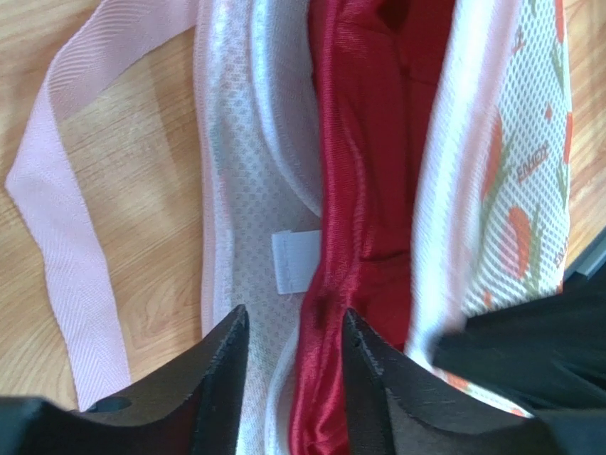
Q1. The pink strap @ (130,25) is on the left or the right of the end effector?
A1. left

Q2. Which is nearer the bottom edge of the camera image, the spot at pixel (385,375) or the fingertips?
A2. the spot at pixel (385,375)

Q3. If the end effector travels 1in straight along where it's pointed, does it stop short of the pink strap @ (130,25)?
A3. yes

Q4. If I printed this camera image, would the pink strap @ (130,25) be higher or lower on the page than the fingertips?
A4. higher

